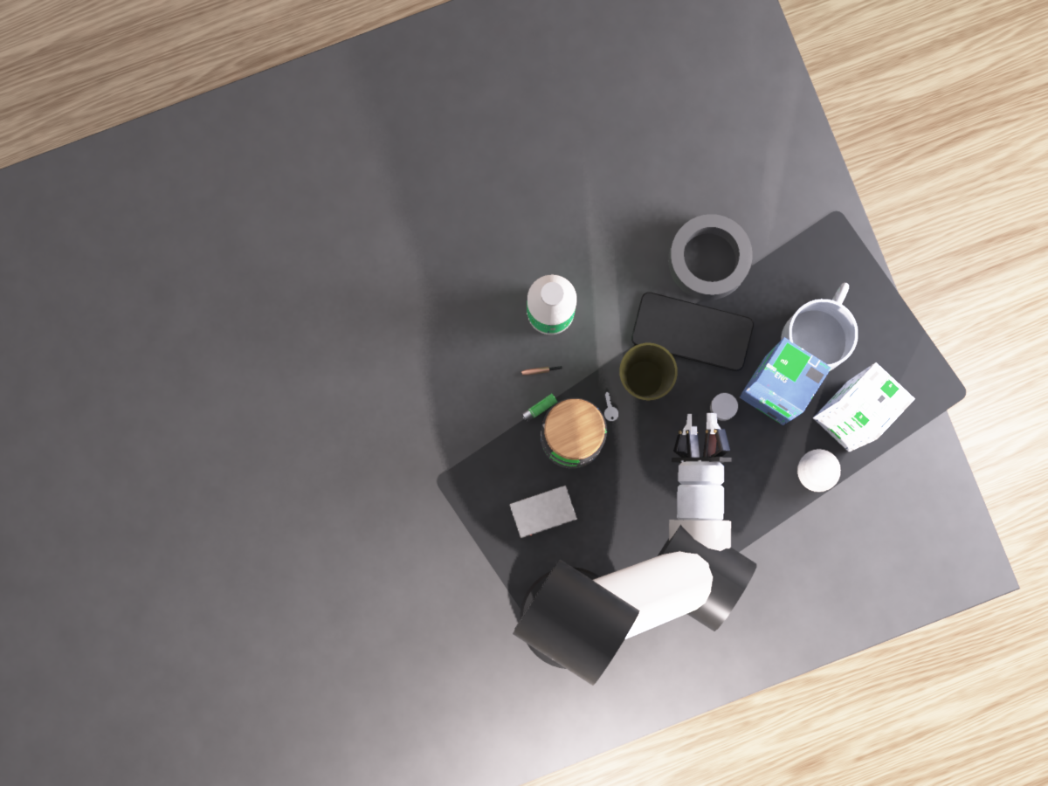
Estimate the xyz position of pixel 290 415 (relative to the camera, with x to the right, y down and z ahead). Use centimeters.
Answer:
(-32.1, 3.1, 266.2)

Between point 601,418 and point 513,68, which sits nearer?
point 601,418

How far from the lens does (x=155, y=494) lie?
8.695ft

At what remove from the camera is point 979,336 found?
3.443m

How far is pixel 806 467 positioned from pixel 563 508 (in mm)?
331

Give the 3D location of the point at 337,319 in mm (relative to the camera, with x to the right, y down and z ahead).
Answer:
(-257, -102, 2677)

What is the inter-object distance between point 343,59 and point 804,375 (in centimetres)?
79.2

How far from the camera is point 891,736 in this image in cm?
336.8

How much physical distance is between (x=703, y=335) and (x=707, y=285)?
75mm

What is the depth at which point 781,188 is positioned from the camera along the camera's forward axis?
269.8 cm

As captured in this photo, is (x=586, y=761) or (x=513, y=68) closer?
(x=513, y=68)

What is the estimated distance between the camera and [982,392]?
343.3cm

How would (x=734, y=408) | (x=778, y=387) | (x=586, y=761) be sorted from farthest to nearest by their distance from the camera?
1. (x=586, y=761)
2. (x=734, y=408)
3. (x=778, y=387)

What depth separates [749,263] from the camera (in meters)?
2.637

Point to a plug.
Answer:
(540, 370)

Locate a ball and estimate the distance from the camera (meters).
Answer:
(818, 470), 2.598 meters

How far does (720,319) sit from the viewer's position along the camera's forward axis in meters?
2.669

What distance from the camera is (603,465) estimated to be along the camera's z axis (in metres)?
2.655

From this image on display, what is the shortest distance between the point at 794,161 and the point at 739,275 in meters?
0.196
